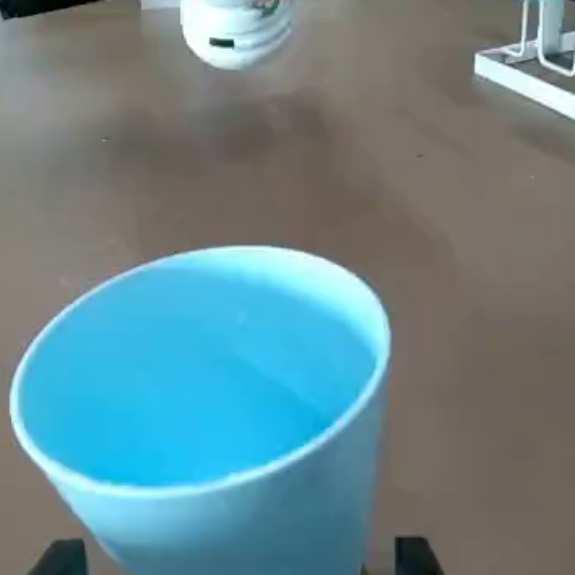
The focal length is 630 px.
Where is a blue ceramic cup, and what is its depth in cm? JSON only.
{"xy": [197, 403], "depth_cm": 17.3}
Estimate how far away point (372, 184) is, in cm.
36.9
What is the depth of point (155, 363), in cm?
16.3
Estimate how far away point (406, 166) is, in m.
0.381
